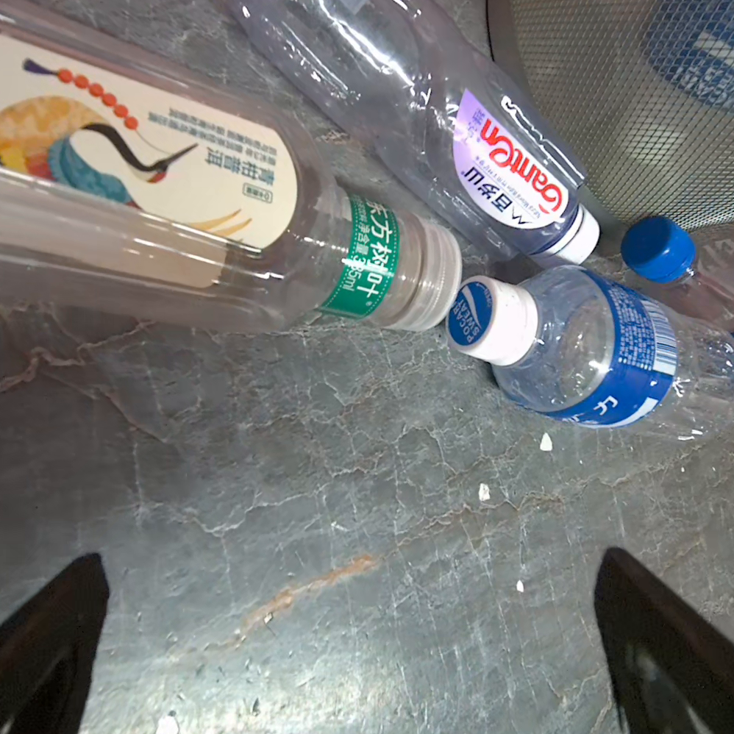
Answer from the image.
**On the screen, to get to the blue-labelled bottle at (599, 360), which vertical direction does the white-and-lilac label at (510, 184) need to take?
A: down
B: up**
A

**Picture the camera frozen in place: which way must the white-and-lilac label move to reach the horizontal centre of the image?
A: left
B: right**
A

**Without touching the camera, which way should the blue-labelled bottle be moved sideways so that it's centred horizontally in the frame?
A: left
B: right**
A

